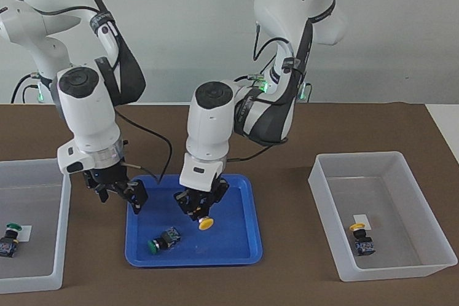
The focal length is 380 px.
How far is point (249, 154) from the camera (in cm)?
113.3
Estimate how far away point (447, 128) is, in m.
1.211
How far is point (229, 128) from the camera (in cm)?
70.7
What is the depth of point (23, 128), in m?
1.171
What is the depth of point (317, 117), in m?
1.215
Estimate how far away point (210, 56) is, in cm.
185.5
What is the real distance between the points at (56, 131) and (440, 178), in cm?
114.9
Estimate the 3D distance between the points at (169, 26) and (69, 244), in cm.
116.8
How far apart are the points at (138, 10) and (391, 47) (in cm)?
123.8
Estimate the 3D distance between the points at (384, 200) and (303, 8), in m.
0.597
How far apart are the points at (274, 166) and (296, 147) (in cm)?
10.0
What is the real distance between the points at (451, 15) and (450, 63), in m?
0.312
